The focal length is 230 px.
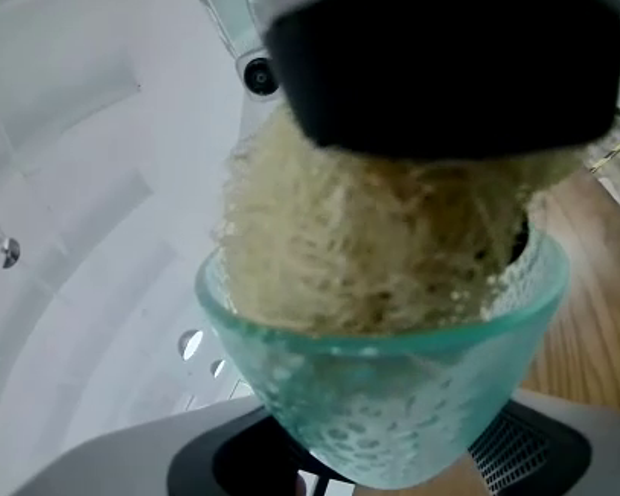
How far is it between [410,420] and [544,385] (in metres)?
0.284

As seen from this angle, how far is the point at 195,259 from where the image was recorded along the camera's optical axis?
3.685 meters

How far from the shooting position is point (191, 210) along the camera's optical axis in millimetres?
2910

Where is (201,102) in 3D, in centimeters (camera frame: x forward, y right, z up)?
(185.2, -97.0, 122.9)

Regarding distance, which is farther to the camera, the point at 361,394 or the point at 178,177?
the point at 178,177

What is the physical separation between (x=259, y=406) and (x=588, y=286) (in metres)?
0.360

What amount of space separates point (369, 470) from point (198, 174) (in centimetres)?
278.9

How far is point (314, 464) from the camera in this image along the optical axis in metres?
0.429

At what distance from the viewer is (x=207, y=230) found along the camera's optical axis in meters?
3.039

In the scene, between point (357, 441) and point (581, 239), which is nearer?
point (357, 441)

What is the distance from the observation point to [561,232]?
22.6cm

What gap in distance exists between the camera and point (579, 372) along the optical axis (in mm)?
112

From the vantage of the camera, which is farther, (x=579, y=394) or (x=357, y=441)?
(x=579, y=394)

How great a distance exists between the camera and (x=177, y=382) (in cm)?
413.6

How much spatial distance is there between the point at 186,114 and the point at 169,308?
3218 mm

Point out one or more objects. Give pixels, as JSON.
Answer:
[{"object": "scrubber", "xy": [354, 236]}]

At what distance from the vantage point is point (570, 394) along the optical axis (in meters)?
0.108

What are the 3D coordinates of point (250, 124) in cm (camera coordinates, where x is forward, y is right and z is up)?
(197.7, -55.0, 107.2)
